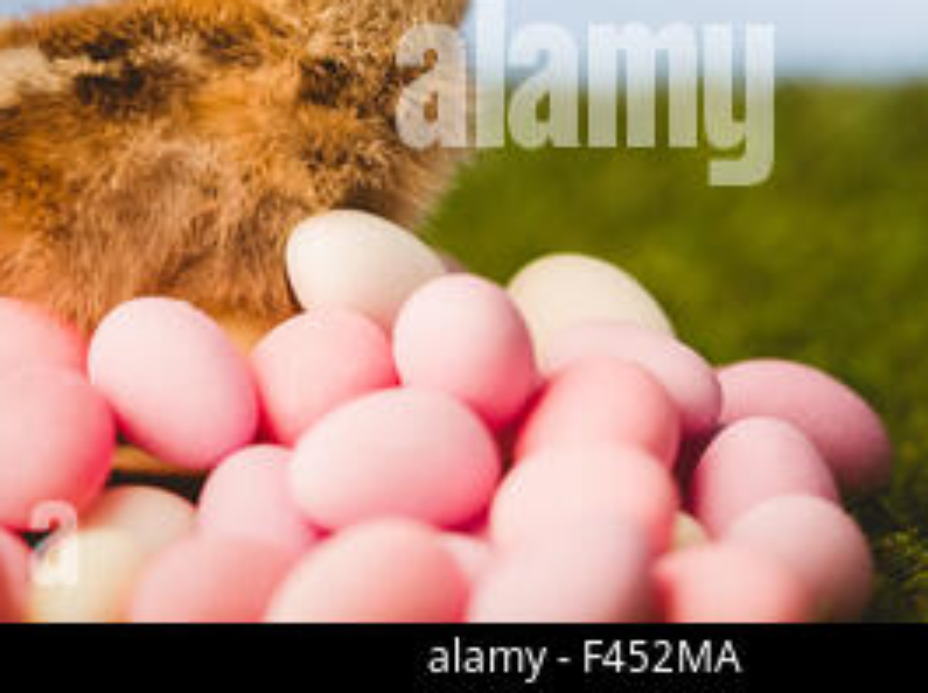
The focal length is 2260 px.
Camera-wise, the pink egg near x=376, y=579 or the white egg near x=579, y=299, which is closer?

the pink egg

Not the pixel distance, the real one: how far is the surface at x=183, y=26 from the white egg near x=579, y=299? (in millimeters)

77 mm

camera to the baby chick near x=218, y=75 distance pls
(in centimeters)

32.0 cm

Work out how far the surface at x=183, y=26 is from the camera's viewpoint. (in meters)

0.324 m

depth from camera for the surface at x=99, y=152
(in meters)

0.312 m

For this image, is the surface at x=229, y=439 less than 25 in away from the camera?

yes

